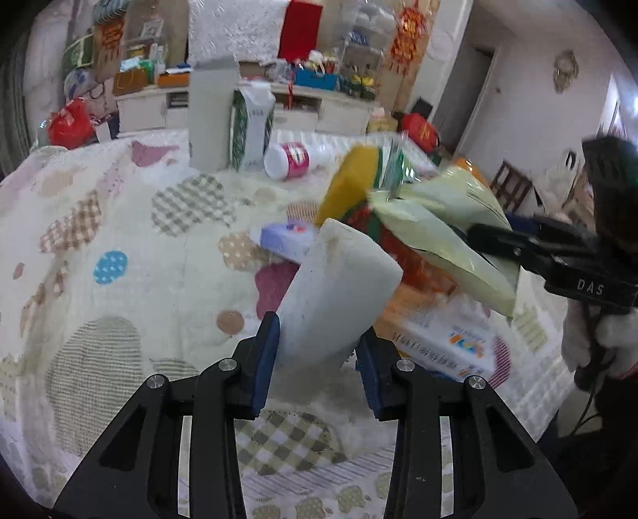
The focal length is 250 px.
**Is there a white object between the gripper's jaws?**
Yes, a white object is between the jaws.

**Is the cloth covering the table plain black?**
No, the cloth is light-coloured with a pattern of patches and dots.

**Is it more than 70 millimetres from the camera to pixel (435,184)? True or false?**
true

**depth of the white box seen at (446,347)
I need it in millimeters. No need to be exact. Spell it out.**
one hundred thirty-one millimetres

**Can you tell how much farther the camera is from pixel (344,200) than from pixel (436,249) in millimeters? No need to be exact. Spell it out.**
fifty-five millimetres

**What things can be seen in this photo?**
A black gripper, a white object between its jaws, a patterned cloth, assorted packages, a white bottle, and shelves in the background are in view.

